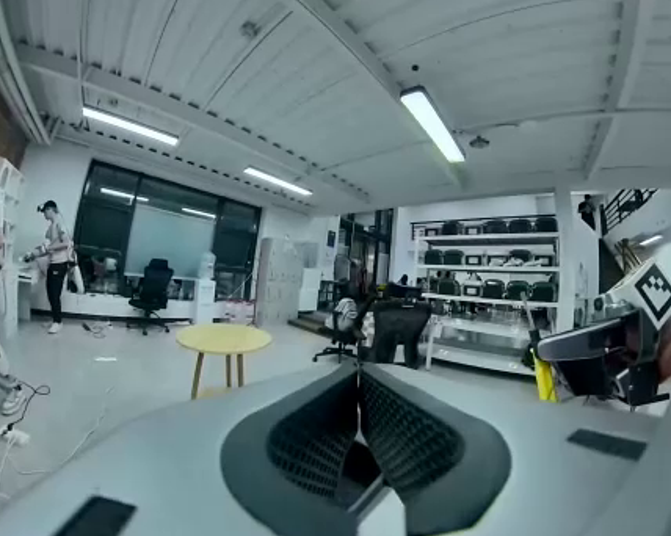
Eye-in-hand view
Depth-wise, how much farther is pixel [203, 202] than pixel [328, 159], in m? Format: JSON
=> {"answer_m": 1.10}
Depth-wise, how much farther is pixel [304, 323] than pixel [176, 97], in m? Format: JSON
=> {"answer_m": 2.86}
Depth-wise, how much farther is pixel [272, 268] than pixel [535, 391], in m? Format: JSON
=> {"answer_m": 2.86}
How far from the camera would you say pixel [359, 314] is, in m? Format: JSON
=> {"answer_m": 3.10}
